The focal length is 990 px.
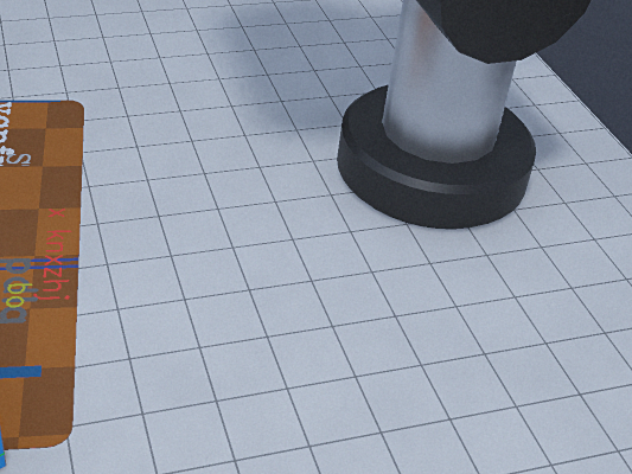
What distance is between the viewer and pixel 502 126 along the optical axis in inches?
26.01

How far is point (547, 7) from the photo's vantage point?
54.7cm

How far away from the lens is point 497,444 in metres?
0.500

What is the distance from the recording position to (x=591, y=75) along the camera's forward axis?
2.103 metres

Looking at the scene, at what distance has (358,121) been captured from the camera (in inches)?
25.53

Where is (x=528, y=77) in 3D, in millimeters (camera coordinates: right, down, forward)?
(166, -125, 783)

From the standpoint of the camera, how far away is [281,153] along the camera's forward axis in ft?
2.207

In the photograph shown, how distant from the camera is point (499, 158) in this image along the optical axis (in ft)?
2.073

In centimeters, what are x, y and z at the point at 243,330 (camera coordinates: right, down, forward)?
(-4.0, 5.1, 54.2)

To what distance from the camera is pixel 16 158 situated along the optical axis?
638 mm

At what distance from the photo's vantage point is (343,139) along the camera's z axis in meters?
0.641

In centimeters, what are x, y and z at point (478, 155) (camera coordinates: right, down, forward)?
(10.2, -5.1, 62.6)
